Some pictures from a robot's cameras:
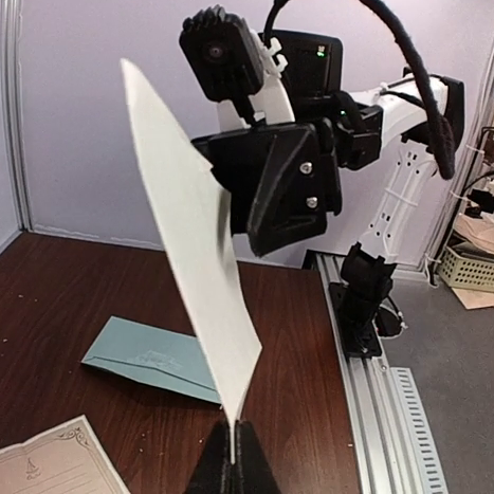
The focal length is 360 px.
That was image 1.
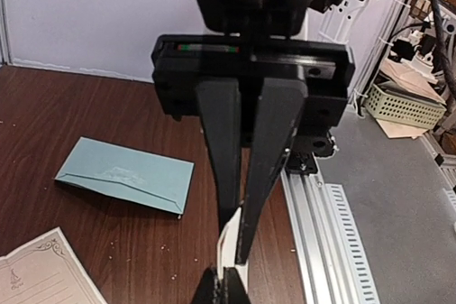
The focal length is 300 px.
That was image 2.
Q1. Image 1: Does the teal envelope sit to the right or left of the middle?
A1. left

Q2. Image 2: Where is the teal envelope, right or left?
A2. left

